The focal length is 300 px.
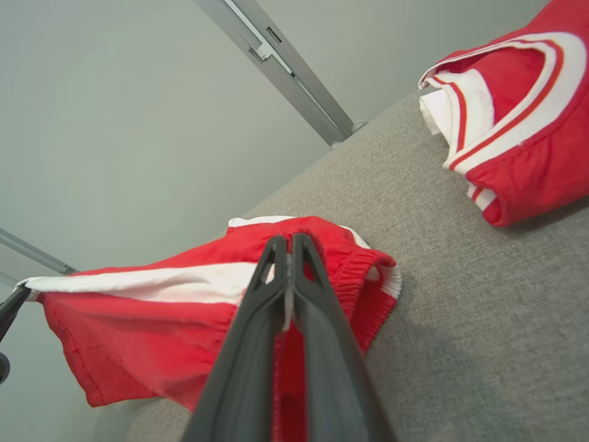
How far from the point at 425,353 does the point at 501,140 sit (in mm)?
109

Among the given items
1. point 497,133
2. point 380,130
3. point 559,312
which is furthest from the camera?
point 380,130

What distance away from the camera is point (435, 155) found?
0.727 ft

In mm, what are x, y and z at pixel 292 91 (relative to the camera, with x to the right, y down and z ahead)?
(-3, -249, 574)

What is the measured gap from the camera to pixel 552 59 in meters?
0.153

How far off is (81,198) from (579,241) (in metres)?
0.918

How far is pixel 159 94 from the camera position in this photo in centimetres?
57.8

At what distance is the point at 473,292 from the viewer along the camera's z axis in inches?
5.85

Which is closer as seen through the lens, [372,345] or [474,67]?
[372,345]

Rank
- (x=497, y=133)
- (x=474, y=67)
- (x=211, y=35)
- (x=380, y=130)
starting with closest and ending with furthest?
1. (x=497, y=133)
2. (x=474, y=67)
3. (x=380, y=130)
4. (x=211, y=35)

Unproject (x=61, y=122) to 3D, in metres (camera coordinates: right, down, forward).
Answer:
(-0.504, -0.214, 0.615)

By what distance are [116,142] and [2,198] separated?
1.413ft

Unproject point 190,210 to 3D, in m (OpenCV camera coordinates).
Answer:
(-0.266, -0.028, 0.764)

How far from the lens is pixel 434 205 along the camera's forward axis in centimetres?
19.5

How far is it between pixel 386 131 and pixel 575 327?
22.6cm

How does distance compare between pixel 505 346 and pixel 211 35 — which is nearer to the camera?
pixel 505 346

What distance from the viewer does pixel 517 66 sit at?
0.583ft

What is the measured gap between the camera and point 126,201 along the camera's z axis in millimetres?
751

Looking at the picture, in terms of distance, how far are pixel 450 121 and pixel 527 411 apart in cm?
15.0

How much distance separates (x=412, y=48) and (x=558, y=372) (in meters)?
0.559

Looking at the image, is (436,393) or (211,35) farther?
(211,35)

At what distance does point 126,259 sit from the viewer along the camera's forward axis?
895mm

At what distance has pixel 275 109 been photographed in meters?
0.598
